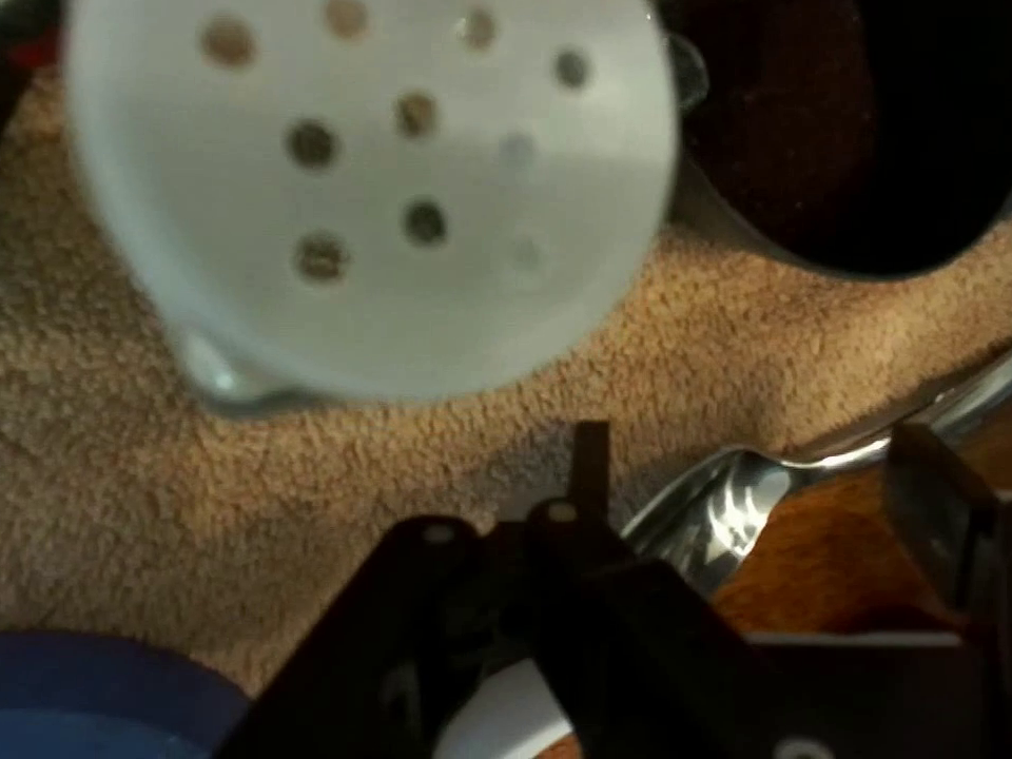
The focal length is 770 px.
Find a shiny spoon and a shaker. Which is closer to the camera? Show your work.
Shiny spoon: pixel (737, 501), depth ≈ 18.7 cm
Shaker: pixel (378, 316), depth ≈ 5.3 cm
Comparison: 5.3 < 18.7
Closer: shaker
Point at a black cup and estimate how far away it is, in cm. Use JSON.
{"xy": [938, 159], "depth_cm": 17.8}
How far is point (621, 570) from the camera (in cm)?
10.0
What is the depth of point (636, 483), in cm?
17.8
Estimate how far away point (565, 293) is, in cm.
5.8
